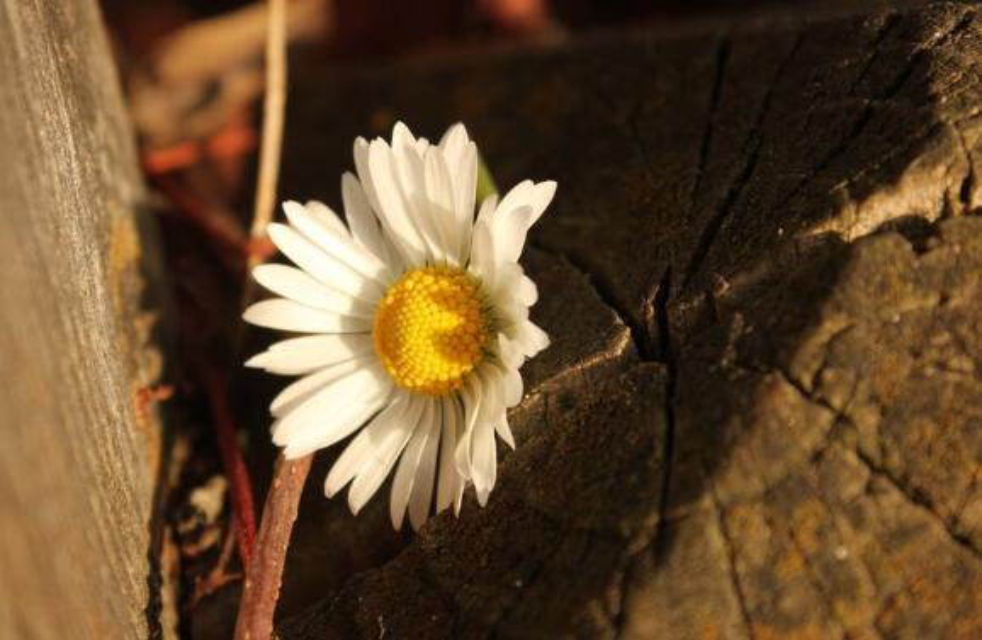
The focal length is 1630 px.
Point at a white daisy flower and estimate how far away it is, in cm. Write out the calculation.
Pixel: (405, 323)
Edges: (395, 523), (422, 140)
Apparent size = √((422 - 395)² + (523 - 140)²) = 384 px
Actual size ≈ 2.4 cm
Distance from the camera = focal length × actual size / apparent size = 1630 × 2.4 / 384 = 10.2 cm
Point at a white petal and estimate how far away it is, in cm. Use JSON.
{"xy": [415, 190], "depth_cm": 9.8}
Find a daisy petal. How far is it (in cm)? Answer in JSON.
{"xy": [410, 465], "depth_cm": 9.9}
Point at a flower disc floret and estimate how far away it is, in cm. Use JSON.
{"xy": [430, 330], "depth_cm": 9.8}
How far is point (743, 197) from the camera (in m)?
0.096
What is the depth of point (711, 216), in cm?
9.7
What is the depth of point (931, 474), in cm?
8.5
